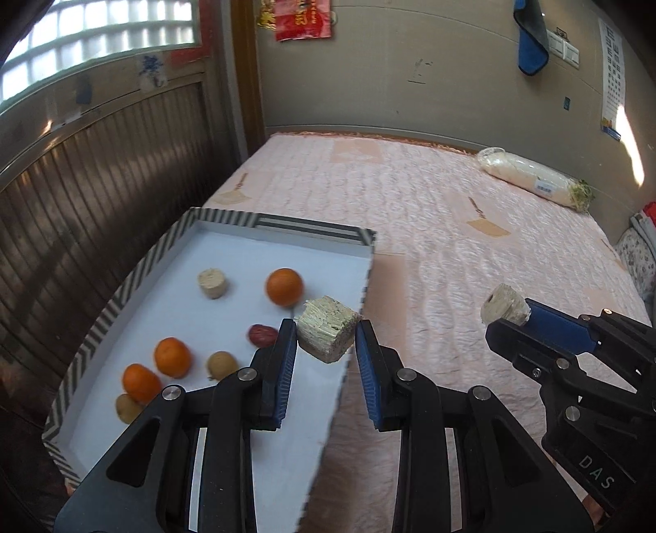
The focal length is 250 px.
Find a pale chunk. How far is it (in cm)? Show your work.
Position in the image: (326, 334)
Edges: (311, 355), (340, 302)
Apparent size = √((340 - 311)² + (355 - 302)²) = 60 px
Physical size ≈ 2.9 cm
Distance from the camera = focal length × physical size / apparent size = 250 × 2.9 / 60 = 12.1 cm
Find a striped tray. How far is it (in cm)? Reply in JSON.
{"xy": [122, 295], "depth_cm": 19.1}
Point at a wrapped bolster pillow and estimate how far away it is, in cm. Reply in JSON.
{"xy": [533, 182], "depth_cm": 36.9}
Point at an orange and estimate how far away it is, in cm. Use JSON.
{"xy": [284, 287], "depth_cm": 20.0}
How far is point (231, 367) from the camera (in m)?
0.162
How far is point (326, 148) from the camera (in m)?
0.495
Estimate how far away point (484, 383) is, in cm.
16.0
